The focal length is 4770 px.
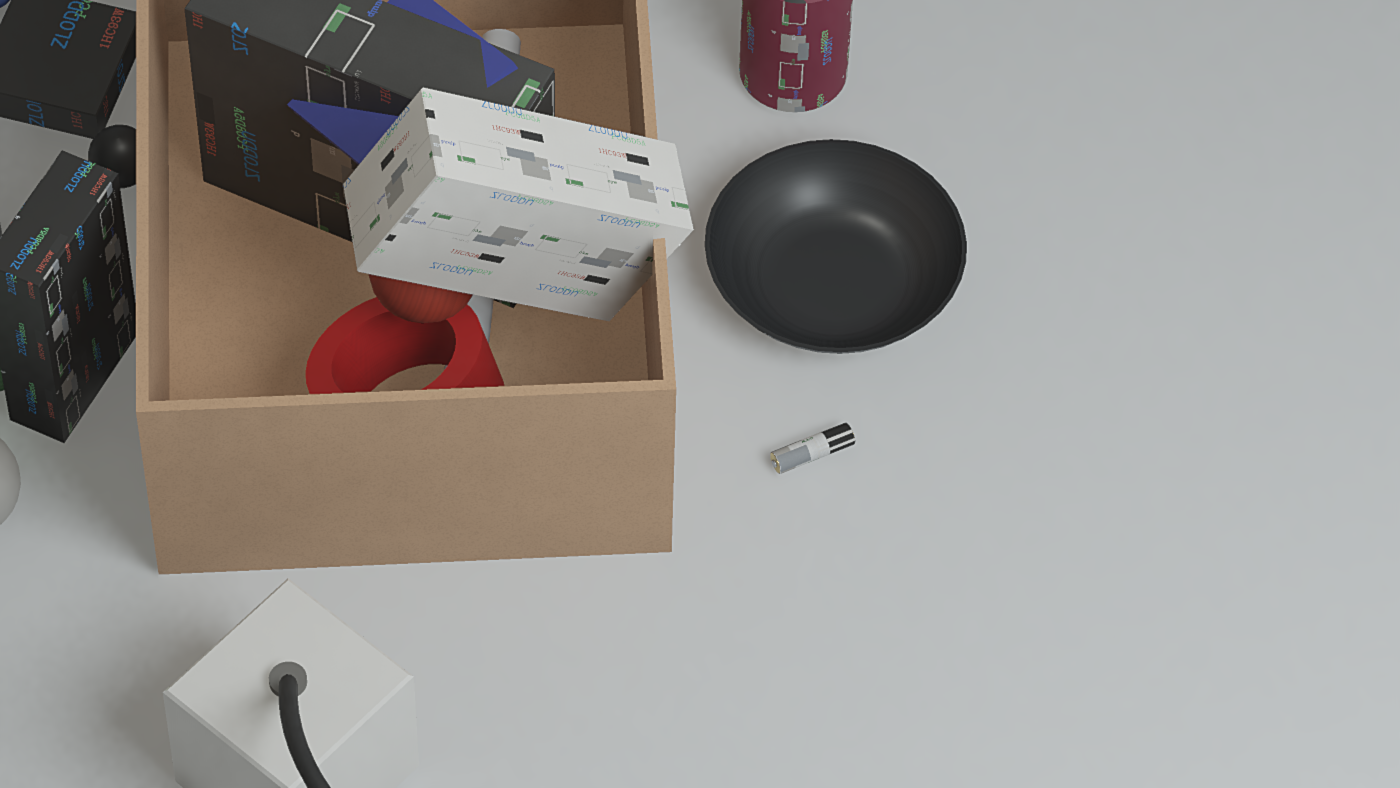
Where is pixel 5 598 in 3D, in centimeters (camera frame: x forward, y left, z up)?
(277.3, 40.4, -11.9)

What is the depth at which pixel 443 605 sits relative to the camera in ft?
9.108

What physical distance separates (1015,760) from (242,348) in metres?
0.534

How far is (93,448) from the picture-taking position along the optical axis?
2.832m

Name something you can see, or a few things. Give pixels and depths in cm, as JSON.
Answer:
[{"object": "box", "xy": [64, 296], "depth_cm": 274.3}, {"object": "ball", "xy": [116, 152], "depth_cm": 291.0}]

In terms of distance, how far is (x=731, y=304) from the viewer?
285.5 centimetres

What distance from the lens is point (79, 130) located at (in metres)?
2.956

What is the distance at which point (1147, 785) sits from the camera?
2718 mm

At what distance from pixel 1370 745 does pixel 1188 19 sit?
535 mm

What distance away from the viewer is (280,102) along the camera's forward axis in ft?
9.288

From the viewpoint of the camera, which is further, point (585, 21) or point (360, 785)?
point (585, 21)

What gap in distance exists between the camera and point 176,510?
272.8cm

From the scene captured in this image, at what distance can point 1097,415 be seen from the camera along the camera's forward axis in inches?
112.61

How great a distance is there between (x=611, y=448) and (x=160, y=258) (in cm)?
31.3

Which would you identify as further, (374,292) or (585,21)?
(585,21)

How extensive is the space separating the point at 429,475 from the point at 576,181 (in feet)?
0.618

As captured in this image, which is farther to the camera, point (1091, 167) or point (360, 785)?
point (1091, 167)

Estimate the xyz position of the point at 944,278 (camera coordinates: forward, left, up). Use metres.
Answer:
(2.886, -0.148, 0.070)
